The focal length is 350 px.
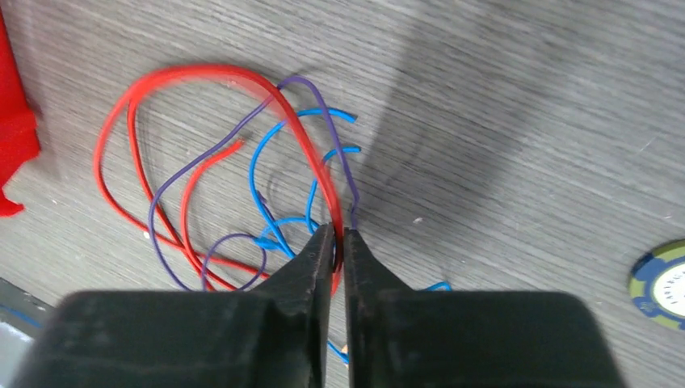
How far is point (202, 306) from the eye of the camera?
1.32 inches

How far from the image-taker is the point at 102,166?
20.0cm

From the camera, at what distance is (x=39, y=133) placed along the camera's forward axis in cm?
20.4

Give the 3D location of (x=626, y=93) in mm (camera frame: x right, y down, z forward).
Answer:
(80, -29, 98)

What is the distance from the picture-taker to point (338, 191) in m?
0.151

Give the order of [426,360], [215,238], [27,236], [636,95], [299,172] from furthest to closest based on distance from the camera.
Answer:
[27,236] → [215,238] → [299,172] → [636,95] → [426,360]

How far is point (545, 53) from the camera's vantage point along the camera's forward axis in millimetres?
100

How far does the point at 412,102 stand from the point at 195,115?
97 mm

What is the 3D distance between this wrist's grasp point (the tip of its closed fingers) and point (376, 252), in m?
0.023

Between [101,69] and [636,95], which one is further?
[101,69]

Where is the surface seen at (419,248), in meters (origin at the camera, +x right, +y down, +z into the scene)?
(0.032, 0.023, 0.151)

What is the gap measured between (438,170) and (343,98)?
0.144 feet

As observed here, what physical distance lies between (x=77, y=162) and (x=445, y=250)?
8.42 inches

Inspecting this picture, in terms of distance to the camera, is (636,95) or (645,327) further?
(645,327)

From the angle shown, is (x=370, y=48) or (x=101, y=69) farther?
(x=101, y=69)

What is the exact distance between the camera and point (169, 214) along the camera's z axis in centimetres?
20.1

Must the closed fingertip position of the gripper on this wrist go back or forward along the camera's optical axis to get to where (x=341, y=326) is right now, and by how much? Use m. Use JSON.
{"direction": "forward", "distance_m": 0.049}

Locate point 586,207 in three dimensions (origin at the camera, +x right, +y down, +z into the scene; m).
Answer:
(0.082, 0.004, 0.117)

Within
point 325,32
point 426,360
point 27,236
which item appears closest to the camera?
point 426,360

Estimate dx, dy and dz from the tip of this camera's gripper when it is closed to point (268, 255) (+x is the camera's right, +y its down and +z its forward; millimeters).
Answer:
(-38, 15, 39)

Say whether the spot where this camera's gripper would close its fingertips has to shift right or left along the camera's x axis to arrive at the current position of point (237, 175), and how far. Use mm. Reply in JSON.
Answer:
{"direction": "left", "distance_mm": 48}

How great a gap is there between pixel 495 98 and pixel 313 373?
0.311ft

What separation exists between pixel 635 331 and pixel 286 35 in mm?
174

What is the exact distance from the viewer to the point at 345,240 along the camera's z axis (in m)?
0.126

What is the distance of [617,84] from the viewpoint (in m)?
0.097

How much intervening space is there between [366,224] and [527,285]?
0.232ft

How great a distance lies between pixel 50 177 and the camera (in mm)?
225
